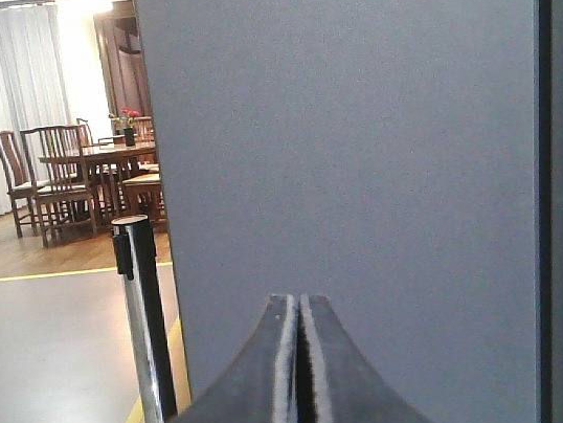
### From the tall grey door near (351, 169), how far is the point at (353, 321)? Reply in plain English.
Going straight from the tall grey door near (351, 169) to the point at (353, 321) covers 6.4 in.

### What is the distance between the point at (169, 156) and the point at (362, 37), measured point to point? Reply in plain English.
The point at (169, 156) and the point at (362, 37) are 8.4 in apart.

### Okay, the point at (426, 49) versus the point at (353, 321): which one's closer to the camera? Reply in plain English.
Measured from the camera, the closer of the point at (426, 49) and the point at (353, 321) is the point at (426, 49).

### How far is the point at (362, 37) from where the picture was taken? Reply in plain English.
The estimated depth of the point at (362, 37) from the camera is 18.7 in.

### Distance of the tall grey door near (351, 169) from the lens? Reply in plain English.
Looking through the camera, the tall grey door near (351, 169) is about 19.8 in away.

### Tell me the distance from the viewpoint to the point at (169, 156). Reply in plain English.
The scene depth at the point at (169, 156) is 19.8 in.

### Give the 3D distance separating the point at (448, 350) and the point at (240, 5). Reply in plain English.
In the real scene, the point at (448, 350) and the point at (240, 5) are separated by 15.9 in, point to point.

